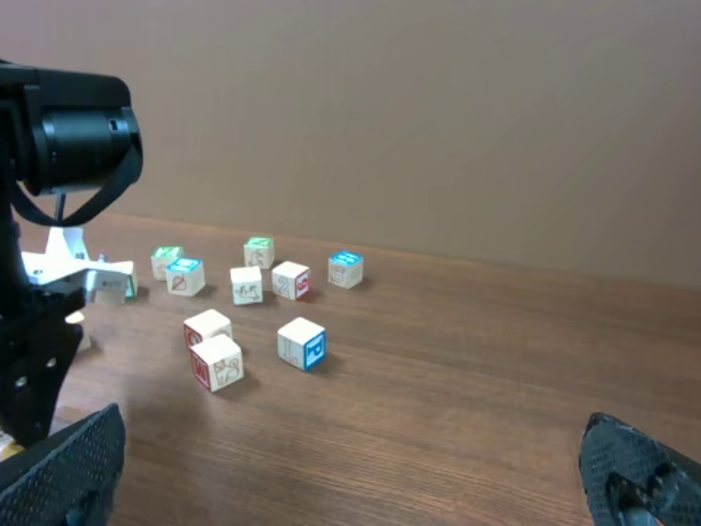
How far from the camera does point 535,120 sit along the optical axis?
21.05 inches

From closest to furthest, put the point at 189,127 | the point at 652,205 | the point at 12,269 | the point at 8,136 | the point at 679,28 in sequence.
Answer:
the point at 8,136 → the point at 12,269 → the point at 679,28 → the point at 652,205 → the point at 189,127

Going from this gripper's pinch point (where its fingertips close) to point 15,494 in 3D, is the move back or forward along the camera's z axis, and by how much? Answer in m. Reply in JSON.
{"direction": "back", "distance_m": 0.029}

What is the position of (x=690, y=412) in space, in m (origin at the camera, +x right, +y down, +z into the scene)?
(0.267, 0.118, 0.367)

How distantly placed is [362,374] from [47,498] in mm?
339

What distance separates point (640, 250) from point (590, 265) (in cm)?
5.7

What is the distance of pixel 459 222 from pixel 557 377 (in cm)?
25.6

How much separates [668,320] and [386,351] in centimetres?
30.8

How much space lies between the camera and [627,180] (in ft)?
1.756

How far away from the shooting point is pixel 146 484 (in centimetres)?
29.7

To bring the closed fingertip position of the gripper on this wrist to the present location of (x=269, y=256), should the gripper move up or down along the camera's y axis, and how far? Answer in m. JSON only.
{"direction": "up", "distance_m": 0.042}

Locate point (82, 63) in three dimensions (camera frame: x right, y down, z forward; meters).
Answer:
(-0.372, -0.277, 0.654)

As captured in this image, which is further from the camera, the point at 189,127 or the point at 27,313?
the point at 189,127

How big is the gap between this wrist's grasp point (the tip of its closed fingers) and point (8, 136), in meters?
0.240

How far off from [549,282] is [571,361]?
160mm

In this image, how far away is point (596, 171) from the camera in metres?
0.539

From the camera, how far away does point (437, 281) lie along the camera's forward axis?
561 millimetres

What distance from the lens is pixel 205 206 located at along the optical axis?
69.9cm

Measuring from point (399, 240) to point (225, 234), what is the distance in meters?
0.244

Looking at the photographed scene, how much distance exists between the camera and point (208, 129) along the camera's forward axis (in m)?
0.645

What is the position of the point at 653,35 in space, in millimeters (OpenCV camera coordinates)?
(308, -231, 474)

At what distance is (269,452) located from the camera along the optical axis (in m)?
0.324

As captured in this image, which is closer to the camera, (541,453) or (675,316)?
(541,453)

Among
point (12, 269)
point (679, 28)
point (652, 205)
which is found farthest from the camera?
point (652, 205)

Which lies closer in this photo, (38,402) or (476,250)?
(38,402)

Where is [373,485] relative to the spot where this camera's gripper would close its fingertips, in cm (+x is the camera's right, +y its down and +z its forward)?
(1.4, 10.8, 20.7)

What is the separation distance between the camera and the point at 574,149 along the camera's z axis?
536mm
